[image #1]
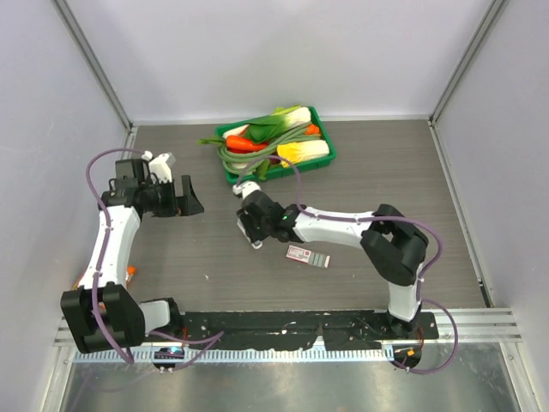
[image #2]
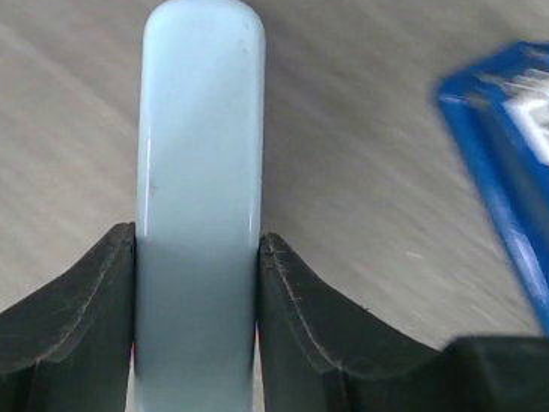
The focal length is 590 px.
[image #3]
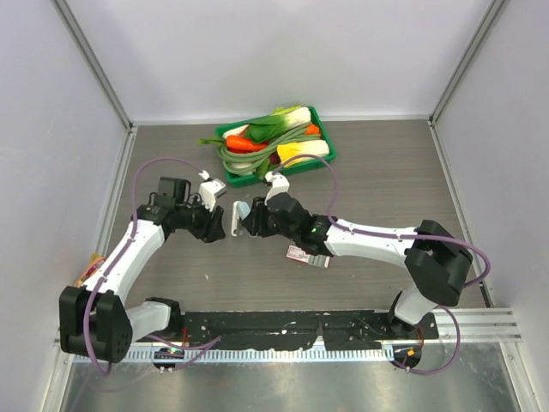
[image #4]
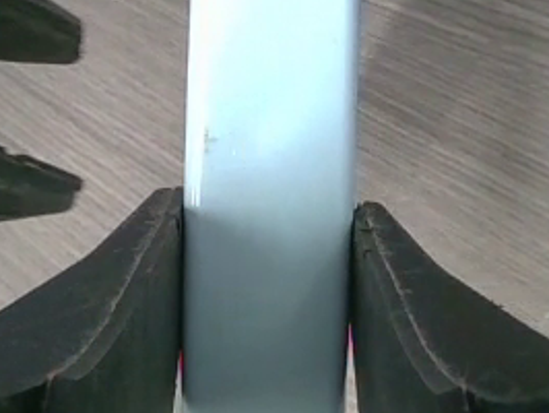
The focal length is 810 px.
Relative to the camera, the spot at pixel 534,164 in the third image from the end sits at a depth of 0.150 meters.
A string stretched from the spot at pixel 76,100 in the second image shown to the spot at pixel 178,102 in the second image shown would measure 0.074 meters.
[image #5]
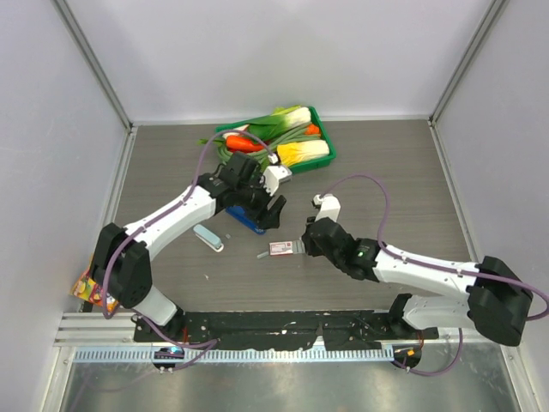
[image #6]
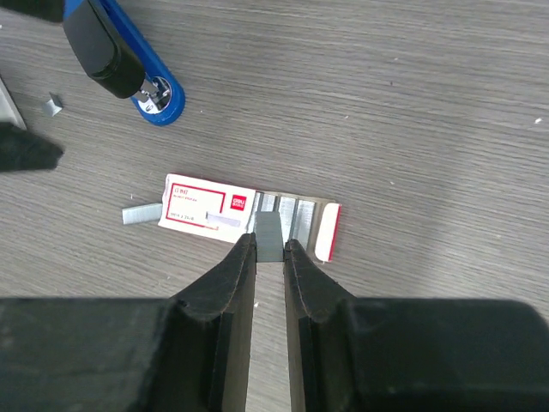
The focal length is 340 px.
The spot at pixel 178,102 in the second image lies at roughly 0.125 meters from the camera.
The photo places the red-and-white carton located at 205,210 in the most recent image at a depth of 0.232 meters.
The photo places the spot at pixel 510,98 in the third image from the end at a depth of 0.252 meters.
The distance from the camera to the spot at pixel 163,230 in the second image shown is 0.127 meters.
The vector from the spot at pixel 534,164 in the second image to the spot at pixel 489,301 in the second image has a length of 0.061 meters.
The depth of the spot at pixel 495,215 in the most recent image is 0.202 meters.
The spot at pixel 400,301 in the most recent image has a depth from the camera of 0.035 meters.
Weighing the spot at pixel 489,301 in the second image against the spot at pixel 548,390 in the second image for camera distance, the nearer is the spot at pixel 548,390 in the second image.
